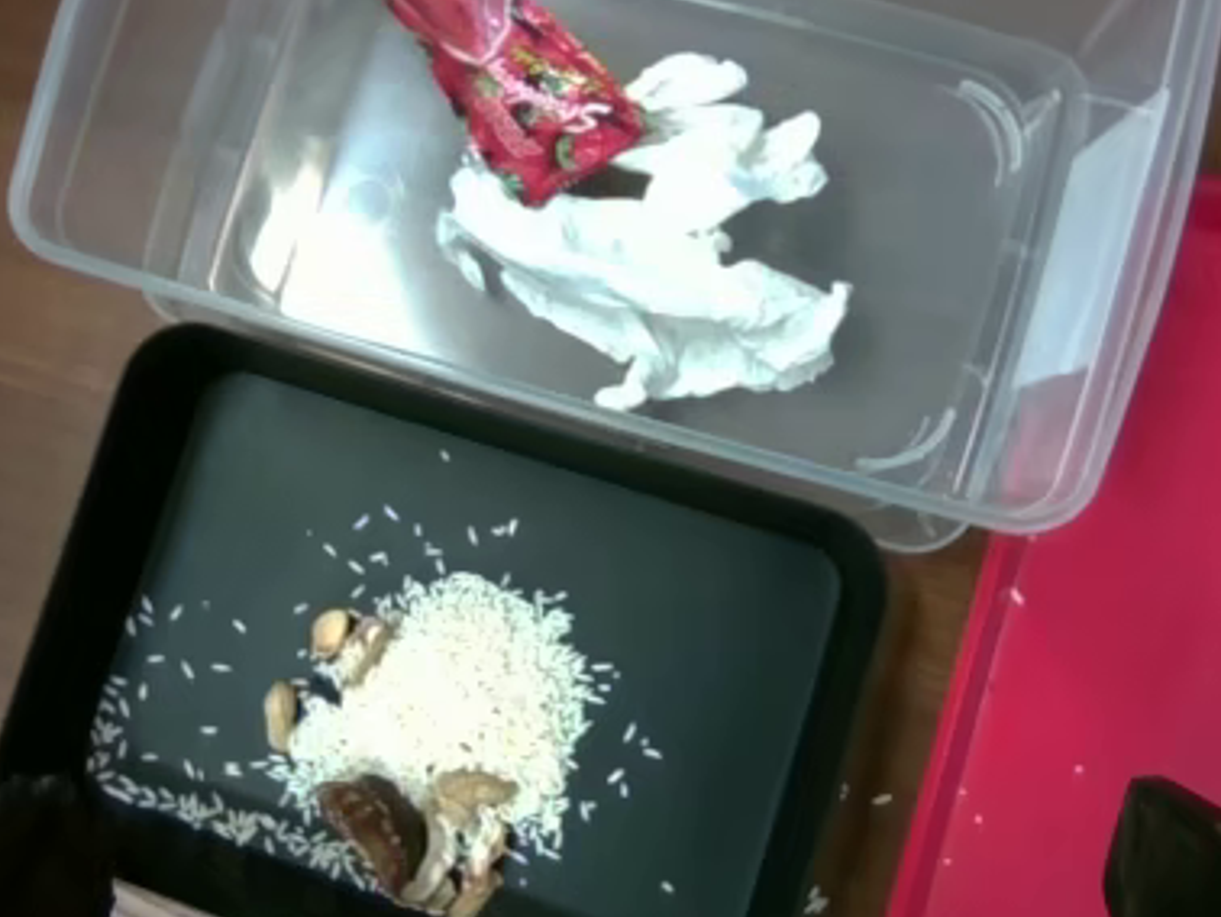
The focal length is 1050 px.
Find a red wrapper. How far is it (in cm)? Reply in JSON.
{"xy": [553, 121], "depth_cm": 36.4}
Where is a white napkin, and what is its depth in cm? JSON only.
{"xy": [718, 327], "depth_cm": 35.2}
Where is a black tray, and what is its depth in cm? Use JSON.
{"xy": [266, 447], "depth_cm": 39.3}
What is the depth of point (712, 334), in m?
0.357
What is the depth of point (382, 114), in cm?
40.3
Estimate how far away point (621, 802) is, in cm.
36.7
